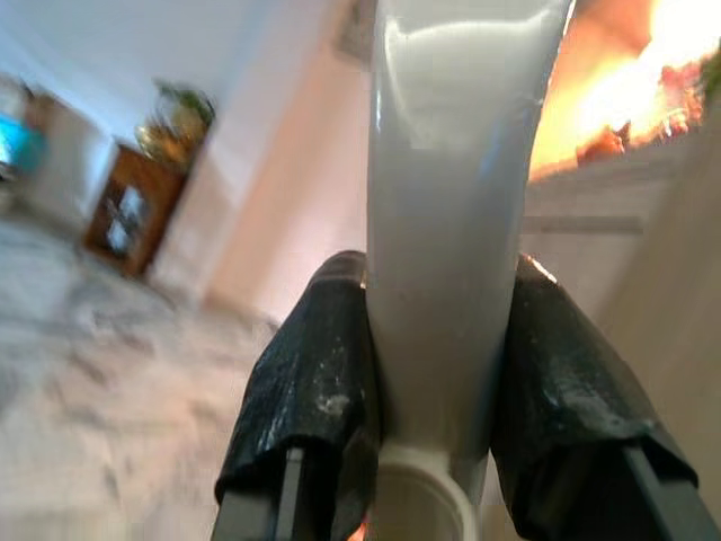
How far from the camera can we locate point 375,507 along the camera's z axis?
0.214ft

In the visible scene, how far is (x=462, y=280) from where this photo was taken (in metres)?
0.060

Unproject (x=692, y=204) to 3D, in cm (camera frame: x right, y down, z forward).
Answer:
(56.1, -10.1, 77.5)

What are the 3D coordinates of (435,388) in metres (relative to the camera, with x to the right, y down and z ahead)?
(0.011, 0.017, 0.064)

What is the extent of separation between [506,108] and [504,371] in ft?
0.118

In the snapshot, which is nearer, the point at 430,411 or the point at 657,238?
the point at 430,411

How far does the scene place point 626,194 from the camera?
905mm

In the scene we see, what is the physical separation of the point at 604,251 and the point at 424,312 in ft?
3.028

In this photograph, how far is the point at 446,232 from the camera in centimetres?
5.9

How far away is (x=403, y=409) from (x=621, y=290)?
0.849 metres

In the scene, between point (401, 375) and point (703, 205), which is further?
point (703, 205)

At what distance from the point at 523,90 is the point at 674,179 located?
37.01 inches

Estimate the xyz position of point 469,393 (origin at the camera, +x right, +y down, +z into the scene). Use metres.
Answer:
(0.015, 0.018, 0.065)

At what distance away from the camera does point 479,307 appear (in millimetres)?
61

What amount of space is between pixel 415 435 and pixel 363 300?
21mm

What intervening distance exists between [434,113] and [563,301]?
3.4cm

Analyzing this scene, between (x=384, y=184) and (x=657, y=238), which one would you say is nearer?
(x=384, y=184)

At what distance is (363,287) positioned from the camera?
0.069 meters

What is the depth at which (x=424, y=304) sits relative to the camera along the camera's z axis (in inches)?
2.40

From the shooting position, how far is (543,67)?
0.060 meters

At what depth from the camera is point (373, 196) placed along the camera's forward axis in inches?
2.43
